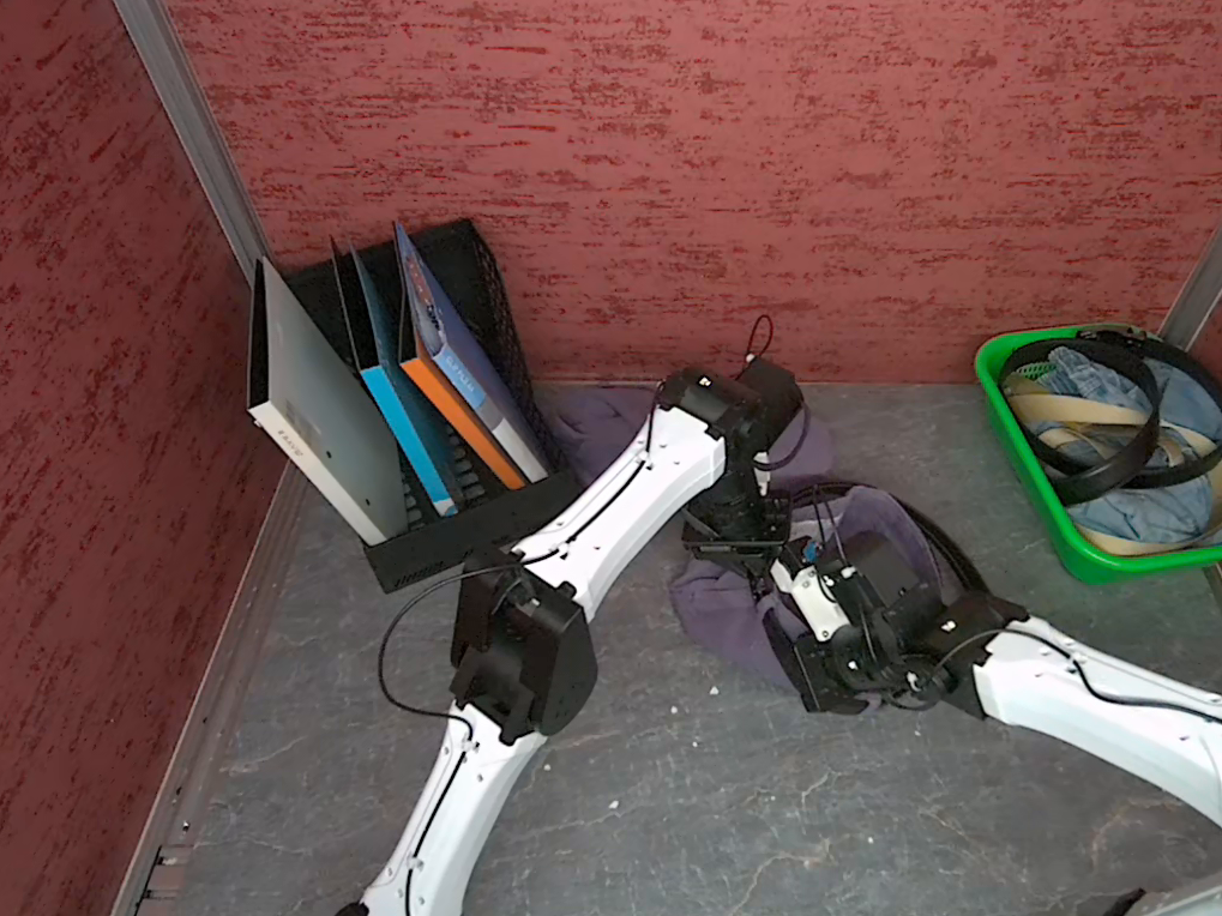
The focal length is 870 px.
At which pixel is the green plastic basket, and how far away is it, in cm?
(1129, 459), 97.7 cm
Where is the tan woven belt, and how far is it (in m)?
(1031, 396), 1.143 m
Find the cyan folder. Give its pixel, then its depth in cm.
(378, 356), 83.1 cm
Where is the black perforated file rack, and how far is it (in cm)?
(451, 425), 91.4 cm
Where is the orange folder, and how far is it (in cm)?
(446, 408), 89.4 cm
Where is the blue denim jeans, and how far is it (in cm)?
(1168, 423), 103.3 cm
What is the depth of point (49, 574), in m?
0.755
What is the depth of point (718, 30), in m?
0.876
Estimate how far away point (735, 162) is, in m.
0.990
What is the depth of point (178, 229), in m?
0.945
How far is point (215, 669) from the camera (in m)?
1.007
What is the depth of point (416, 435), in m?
0.892
